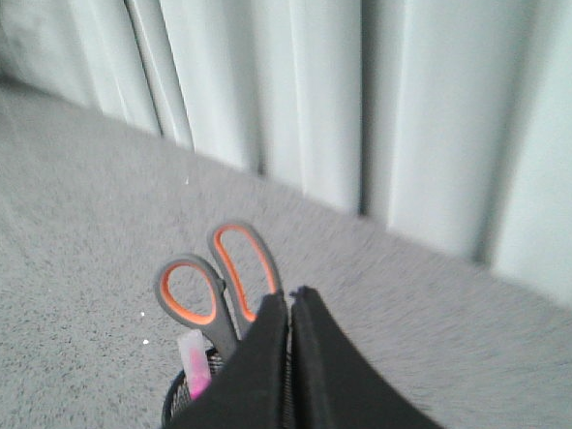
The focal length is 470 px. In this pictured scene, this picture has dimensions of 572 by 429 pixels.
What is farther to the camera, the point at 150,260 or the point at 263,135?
the point at 263,135

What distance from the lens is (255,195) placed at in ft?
1.968

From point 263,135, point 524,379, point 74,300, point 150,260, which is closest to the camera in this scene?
point 524,379

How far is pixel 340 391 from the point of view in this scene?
0.072 m

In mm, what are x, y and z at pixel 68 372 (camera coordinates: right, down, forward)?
(-185, 133, 413)

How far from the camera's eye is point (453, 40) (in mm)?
381

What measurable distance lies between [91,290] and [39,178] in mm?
252

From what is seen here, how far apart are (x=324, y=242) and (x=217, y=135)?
22.4 centimetres

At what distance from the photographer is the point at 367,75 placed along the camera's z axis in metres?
0.485

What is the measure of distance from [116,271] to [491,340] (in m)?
0.370

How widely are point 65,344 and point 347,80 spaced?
36.2 cm

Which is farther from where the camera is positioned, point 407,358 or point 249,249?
point 249,249

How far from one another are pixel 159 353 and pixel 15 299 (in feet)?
0.561

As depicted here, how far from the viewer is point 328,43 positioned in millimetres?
445

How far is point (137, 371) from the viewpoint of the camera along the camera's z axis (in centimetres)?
41.1

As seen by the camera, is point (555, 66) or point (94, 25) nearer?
point (555, 66)

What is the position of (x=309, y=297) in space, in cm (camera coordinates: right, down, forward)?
(0.5, 1.9, 10.7)

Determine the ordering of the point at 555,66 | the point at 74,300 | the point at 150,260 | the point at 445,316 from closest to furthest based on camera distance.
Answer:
the point at 555,66 < the point at 445,316 < the point at 74,300 < the point at 150,260

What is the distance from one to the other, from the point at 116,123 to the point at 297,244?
1.365ft

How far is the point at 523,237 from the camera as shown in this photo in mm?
441

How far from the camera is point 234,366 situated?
0.080 metres

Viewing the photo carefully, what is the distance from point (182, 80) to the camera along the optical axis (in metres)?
0.613

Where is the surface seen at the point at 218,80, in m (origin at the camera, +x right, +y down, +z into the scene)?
(-0.082, -0.161, 0.568)
